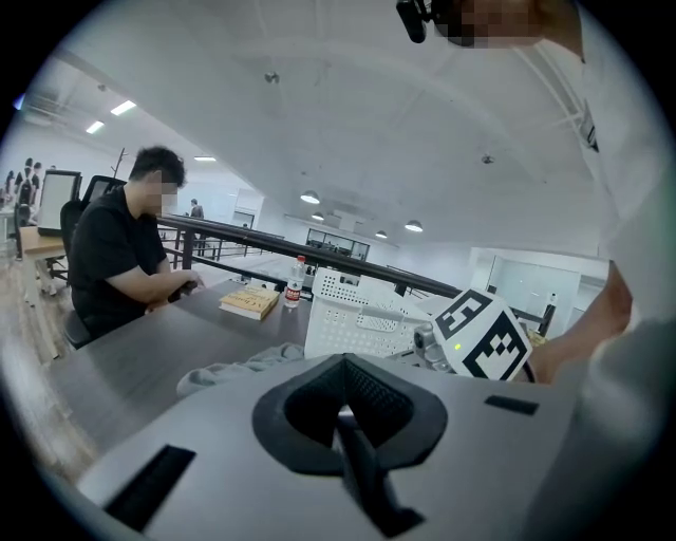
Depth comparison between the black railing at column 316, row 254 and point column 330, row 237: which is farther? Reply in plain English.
Point column 330, row 237, I'd say.
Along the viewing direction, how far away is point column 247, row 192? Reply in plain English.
4.30 m or so.
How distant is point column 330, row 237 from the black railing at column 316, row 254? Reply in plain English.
About 6.31 m, straight-line.
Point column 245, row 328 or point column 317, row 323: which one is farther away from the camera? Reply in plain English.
Point column 245, row 328.
